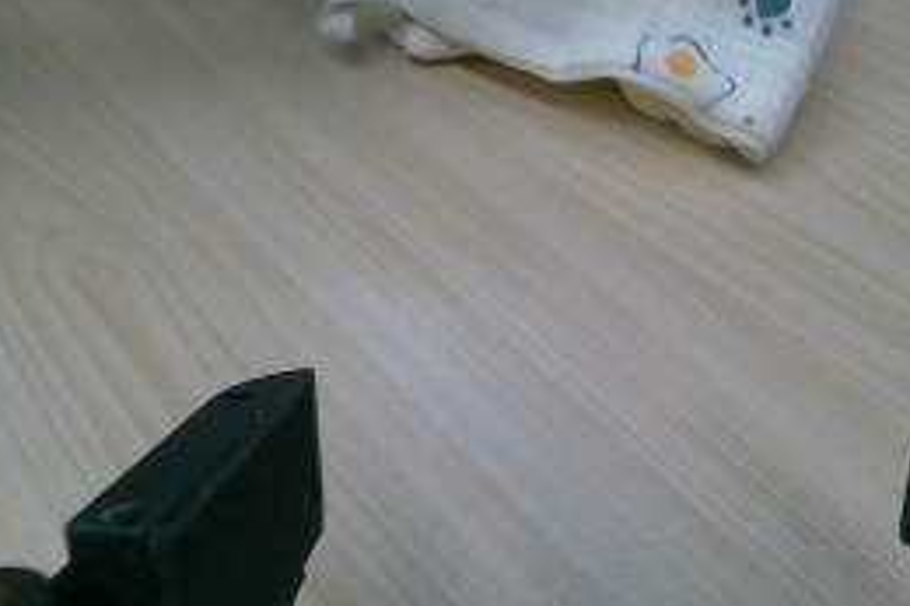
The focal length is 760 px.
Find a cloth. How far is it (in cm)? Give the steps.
Location: (621, 15)
Edges: (400, 49), (824, 49)
Size in pixels = 824 - 400 = 424 px
Real size ~ 13.1 cm
Distance from the camera = focal length * real size / size in pixels = 760 * 13.1 / 424 = 23.5 cm
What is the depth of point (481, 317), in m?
0.18
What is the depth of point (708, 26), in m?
0.22
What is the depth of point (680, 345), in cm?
18.1
